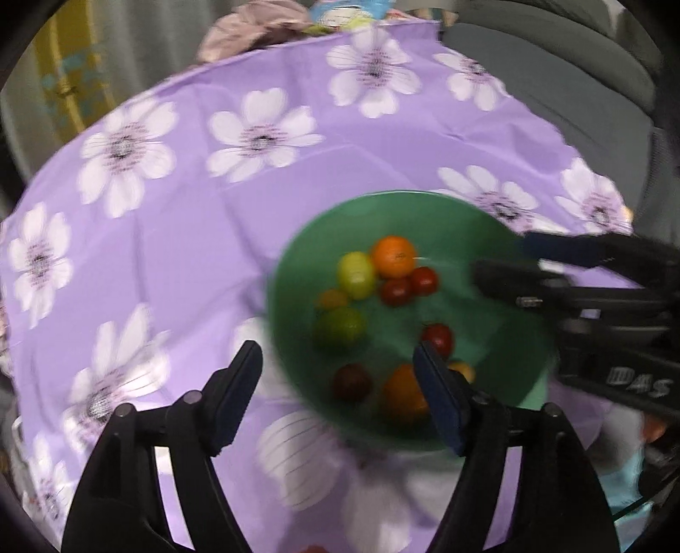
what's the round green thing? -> a bowl
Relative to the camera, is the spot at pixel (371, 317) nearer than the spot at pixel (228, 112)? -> yes
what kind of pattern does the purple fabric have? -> it has big white flowers with dark centers printed on it.
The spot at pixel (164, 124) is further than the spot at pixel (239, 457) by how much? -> roughly 18.6 centimeters
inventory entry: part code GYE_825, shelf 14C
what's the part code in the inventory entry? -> the part code is GYE_825.
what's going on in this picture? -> black gripper jaws are held over a green bowl with a few small round fruits in it, sitting on a purple flowered cloth.
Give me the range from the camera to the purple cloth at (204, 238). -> roughly 31.2 centimeters
